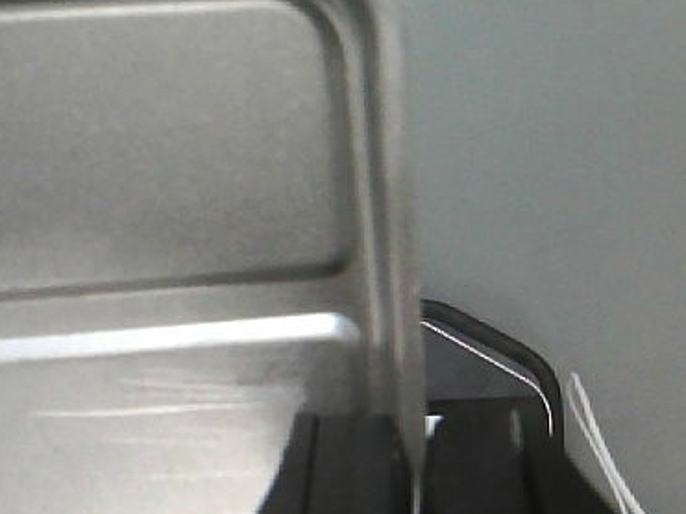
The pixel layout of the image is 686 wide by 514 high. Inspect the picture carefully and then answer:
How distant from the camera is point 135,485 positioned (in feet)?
0.46

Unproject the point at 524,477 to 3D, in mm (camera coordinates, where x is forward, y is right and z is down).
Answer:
(100, 20, 24)

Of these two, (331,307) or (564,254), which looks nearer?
(331,307)

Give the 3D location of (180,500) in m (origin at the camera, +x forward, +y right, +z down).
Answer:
(0.143, -0.024, 0.037)

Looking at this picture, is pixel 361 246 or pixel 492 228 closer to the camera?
pixel 361 246

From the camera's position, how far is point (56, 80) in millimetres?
123

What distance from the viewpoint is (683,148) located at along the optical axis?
0.98 m

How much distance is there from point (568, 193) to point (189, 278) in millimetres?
893

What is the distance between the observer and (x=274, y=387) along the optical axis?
0.14 m

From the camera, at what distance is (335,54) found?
12.3cm

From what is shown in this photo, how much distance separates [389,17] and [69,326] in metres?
0.06

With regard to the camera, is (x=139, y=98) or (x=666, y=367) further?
(x=666, y=367)

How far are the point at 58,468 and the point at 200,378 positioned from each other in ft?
0.08

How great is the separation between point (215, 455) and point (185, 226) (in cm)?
3.7

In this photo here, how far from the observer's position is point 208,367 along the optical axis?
0.438 feet

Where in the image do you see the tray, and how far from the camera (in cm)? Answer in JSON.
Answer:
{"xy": [74, 145], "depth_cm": 12.4}

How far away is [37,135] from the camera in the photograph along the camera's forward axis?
12.4 centimetres

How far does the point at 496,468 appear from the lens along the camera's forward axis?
102 millimetres
